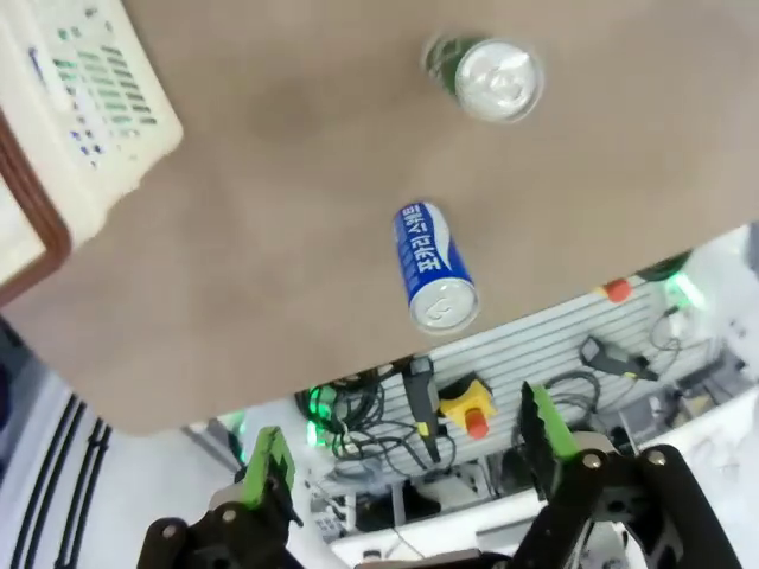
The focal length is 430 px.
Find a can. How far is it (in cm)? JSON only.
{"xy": [441, 293], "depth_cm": 30.7}
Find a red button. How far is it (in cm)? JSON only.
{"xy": [478, 427], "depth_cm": 69.8}
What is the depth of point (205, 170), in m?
0.364
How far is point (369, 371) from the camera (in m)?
0.711
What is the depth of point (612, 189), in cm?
40.2
